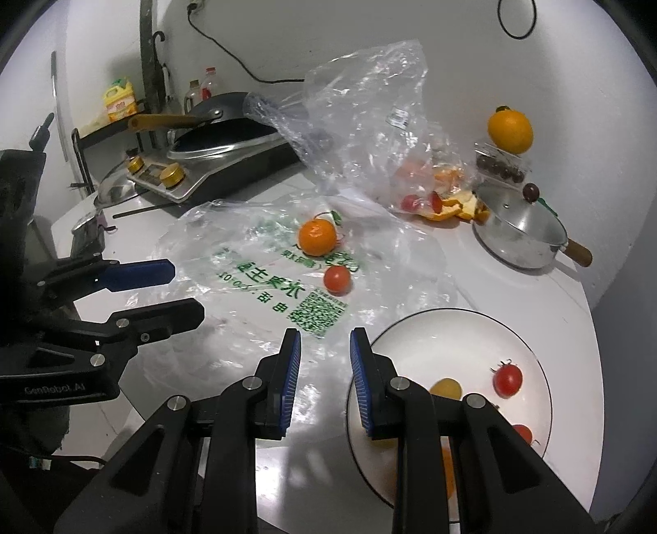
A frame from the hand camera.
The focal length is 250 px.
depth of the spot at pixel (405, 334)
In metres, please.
The spot at pixel (405, 334) has a depth from the camera of 0.196 m.
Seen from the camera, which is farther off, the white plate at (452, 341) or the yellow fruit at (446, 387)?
As for the white plate at (452, 341) and the yellow fruit at (446, 387), the farther away is the white plate.
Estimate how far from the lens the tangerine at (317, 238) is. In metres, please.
From the lens, the tangerine at (317, 238) is about 0.283 m away.
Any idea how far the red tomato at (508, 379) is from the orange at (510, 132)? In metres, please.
From the red tomato at (508, 379) to the orange at (510, 132) it is 0.422 m.
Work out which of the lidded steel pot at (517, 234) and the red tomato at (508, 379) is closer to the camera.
Looking at the lidded steel pot at (517, 234) and the red tomato at (508, 379), the camera sits closer to the red tomato.
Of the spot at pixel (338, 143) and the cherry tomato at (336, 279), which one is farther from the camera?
Between the cherry tomato at (336, 279) and the spot at pixel (338, 143), the greater distance from the camera belongs to the spot at pixel (338, 143).
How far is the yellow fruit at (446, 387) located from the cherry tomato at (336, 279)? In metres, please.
From the yellow fruit at (446, 387) to the cherry tomato at (336, 279) it is 0.144 m.
